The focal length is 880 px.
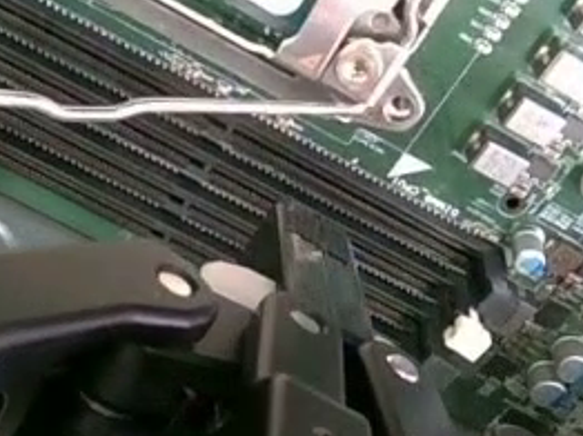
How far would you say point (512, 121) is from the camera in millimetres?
172

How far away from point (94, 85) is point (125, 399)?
89 mm

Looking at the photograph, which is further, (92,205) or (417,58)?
(92,205)

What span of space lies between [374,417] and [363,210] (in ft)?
0.26

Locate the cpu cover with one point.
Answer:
(368, 7)

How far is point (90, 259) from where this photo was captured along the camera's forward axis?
4.26 inches

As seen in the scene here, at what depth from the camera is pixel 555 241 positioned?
0.630 feet

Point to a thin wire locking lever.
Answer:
(159,103)

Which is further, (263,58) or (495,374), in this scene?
(495,374)

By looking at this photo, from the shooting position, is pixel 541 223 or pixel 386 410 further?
pixel 541 223

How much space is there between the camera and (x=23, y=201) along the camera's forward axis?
19.6cm

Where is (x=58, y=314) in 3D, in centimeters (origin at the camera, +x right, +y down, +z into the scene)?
(-2.6, 1.1, 9.5)

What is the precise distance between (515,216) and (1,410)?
0.414 feet

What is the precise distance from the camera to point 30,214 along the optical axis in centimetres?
19.7

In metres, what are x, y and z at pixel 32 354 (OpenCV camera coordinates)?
(-0.028, 0.015, 0.092)

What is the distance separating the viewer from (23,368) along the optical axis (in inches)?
3.61

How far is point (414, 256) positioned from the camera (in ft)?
0.63

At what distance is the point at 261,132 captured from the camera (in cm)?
18.0

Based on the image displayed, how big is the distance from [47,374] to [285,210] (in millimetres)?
66
